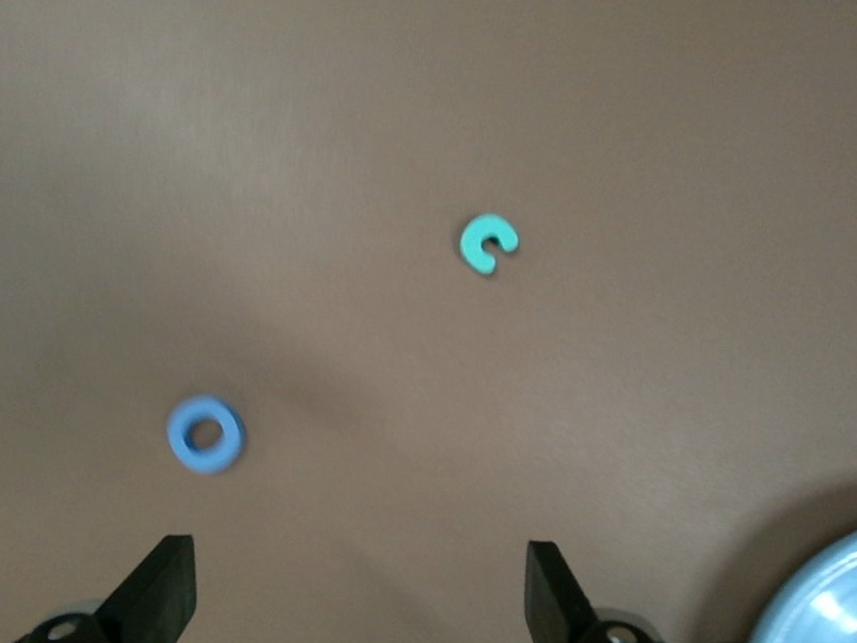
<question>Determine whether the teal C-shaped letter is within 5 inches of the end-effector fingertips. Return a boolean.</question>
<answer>False</answer>
